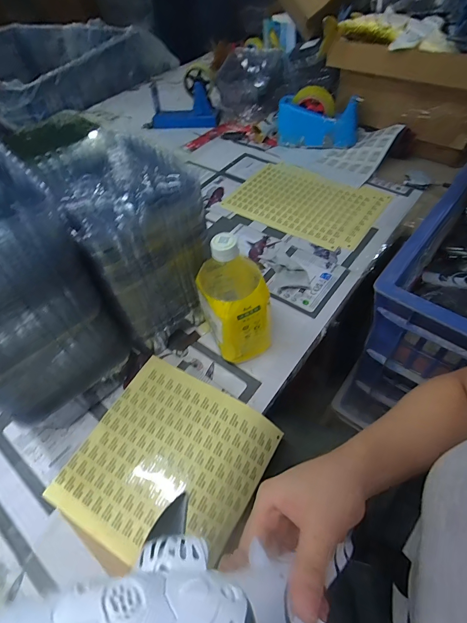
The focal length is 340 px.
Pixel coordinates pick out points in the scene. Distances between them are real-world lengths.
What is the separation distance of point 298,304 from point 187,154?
1.788 ft

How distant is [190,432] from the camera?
0.443m

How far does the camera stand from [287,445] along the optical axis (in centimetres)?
51.9

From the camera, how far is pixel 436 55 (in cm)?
63.3

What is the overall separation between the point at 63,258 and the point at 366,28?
0.815 m

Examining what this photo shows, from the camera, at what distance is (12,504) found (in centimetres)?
41.2

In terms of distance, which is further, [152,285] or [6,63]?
[6,63]

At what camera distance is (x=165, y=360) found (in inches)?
20.47

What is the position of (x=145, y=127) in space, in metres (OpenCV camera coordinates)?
(-0.255, -0.537, 0.964)

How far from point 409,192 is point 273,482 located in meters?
0.716

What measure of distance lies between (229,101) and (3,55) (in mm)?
1394

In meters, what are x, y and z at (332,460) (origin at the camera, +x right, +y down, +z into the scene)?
(0.086, 0.129, 0.298)

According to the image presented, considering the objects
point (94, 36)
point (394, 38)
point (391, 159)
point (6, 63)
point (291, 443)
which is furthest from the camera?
point (6, 63)

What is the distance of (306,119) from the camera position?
84.9 centimetres

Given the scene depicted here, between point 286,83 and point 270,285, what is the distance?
2.533 ft

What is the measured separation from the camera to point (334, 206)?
2.363 ft

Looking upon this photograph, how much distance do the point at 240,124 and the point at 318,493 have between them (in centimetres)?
99.1

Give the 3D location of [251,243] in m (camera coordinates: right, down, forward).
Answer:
(0.036, -0.138, 0.677)

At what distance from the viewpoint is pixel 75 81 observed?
119.2 cm

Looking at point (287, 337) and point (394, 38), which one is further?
point (394, 38)

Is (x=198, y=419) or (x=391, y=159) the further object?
(x=391, y=159)

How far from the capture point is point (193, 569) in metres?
0.199

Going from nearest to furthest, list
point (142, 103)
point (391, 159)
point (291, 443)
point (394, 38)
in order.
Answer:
1. point (291, 443)
2. point (394, 38)
3. point (391, 159)
4. point (142, 103)
